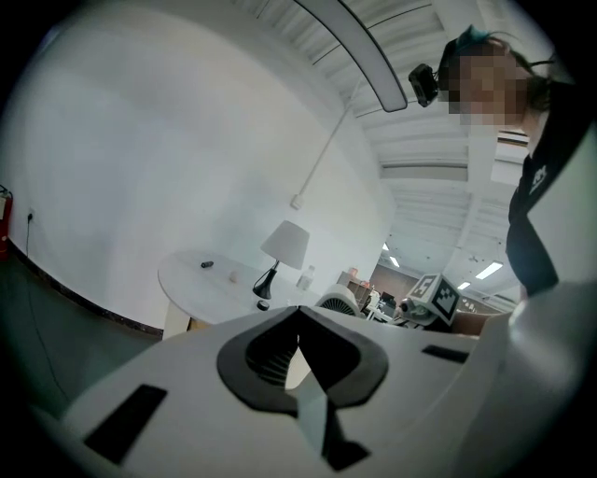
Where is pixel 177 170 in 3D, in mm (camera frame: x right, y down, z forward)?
(-658, -384, 588)

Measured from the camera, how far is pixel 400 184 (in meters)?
1.949

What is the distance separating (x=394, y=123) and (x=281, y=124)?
1.304 m

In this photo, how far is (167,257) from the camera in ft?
1.478

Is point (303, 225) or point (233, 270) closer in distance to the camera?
point (233, 270)

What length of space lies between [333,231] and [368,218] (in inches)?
30.02

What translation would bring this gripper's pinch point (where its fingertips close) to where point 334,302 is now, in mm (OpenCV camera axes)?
(46, 39, 81)

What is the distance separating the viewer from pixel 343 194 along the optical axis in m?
1.392

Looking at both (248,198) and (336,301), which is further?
(248,198)

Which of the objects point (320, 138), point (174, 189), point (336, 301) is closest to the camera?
point (336, 301)

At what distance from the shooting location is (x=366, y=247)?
1.923 meters

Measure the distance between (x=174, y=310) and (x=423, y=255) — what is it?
549.1 centimetres

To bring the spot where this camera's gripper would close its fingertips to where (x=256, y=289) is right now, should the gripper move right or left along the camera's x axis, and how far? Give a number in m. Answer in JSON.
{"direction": "left", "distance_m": 0.199}

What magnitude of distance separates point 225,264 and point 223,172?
1.820 feet

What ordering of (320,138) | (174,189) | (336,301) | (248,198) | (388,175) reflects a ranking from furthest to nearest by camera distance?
1. (388,175)
2. (320,138)
3. (248,198)
4. (174,189)
5. (336,301)

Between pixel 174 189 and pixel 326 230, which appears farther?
pixel 326 230

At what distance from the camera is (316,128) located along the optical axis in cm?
102.8

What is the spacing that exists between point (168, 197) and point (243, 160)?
500 millimetres

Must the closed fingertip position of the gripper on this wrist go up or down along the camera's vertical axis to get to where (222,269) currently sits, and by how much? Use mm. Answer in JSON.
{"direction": "down", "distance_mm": 104}

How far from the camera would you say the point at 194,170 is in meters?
0.642

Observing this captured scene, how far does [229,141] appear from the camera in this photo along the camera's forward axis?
70.5 cm

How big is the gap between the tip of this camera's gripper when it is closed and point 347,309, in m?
0.108

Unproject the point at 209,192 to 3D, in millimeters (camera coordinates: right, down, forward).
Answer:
(-514, -277, 724)

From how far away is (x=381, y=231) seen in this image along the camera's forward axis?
85.43 inches

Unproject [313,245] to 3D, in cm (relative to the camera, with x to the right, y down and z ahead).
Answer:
(15.6, 4.9, 129.6)

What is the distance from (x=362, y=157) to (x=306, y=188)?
989 millimetres

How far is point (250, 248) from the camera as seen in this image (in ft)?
3.124
